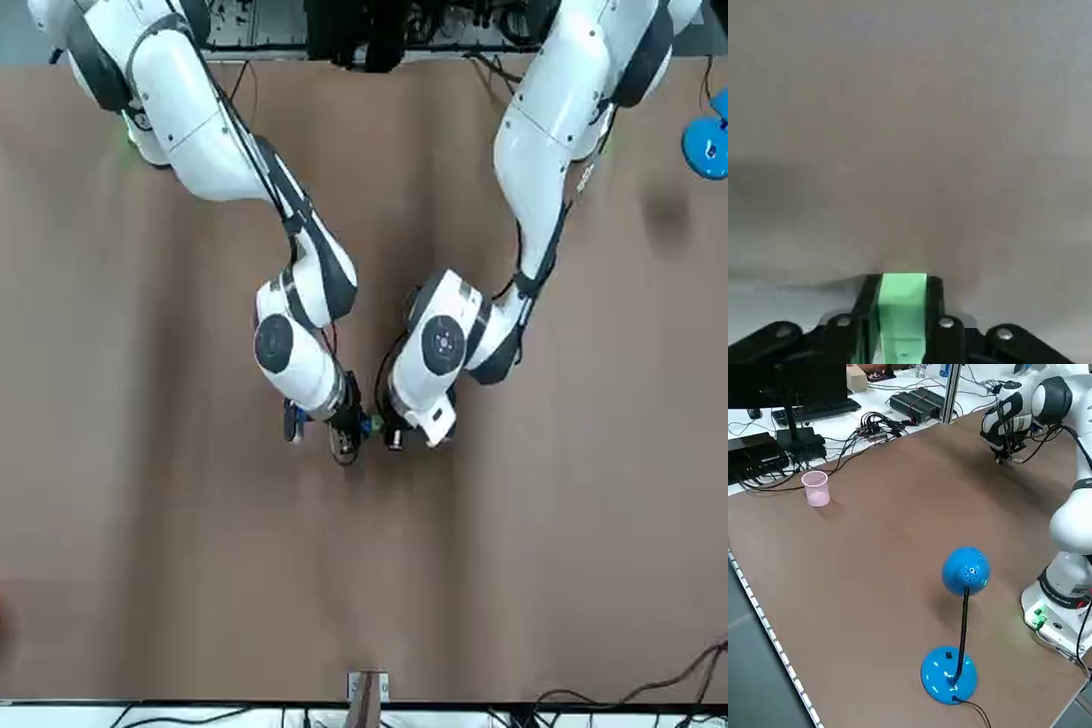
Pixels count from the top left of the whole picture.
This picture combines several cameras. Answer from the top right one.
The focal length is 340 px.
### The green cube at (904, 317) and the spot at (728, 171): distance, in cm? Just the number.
9.1

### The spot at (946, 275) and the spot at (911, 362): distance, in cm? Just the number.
4.1

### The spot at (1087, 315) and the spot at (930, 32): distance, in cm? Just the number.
14.1

